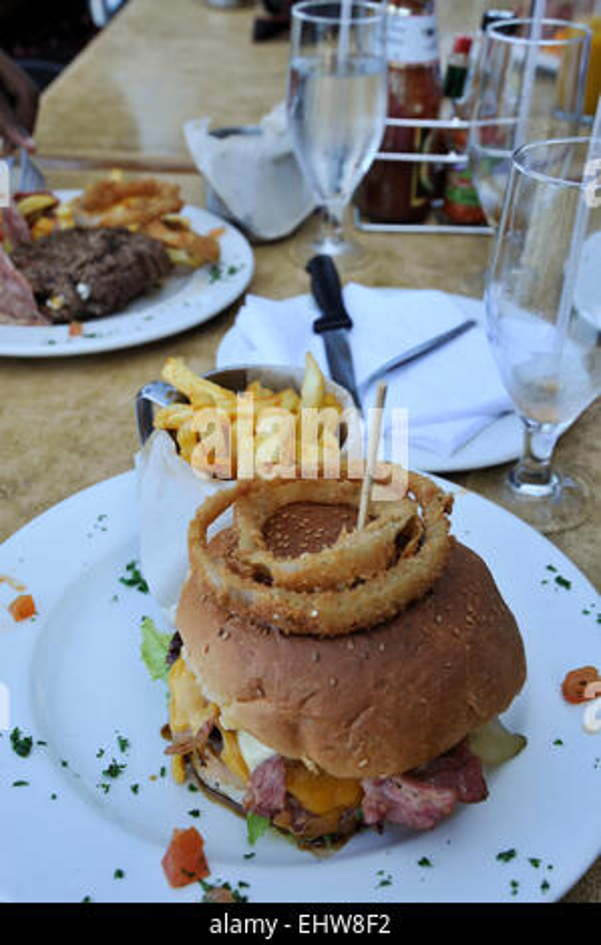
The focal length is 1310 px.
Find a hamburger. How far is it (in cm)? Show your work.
Location: (340, 664)
Edge pixels: (220, 495), (449, 813)
Span in pixels = sqrt((449 - 220)^2 + (813 - 495)^2) = 392 px
Real span: about 14.2 cm
Depth = focal length * real span / span in pixels = 1310 * 14.2 / 392 = 47.5 cm
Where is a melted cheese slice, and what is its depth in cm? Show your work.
Location: (252, 750)
Edge pixels: (171, 698), (348, 807)
Span in pixels = sqrt((348 - 171)^2 + (807 - 698)^2) = 208 px
Real span: about 7.7 cm
Depth = focal length * real span / span in pixels = 1310 * 7.7 / 208 = 48.5 cm
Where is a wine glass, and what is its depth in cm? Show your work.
Location: (523, 97)
Edge pixels: (483, 208), (557, 21)
Span in pixels = sqrt((557 - 483)^2 + (208 - 21)^2) = 201 px
Real span: about 12.3 cm
Depth = focal length * real span / span in pixels = 1310 * 12.3 / 201 = 80.2 cm
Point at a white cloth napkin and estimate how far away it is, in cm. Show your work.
Location: (378, 338)
Edge pixels: (242, 310), (509, 399)
Span in pixels = sqrt((509 - 242)^2 + (399 - 310)^2) = 281 px
Real span: about 15.0 cm
Depth = focal length * real span / span in pixels = 1310 * 15.0 / 281 = 69.9 cm
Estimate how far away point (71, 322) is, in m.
0.748
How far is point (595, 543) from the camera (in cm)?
61.6
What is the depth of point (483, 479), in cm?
65.1
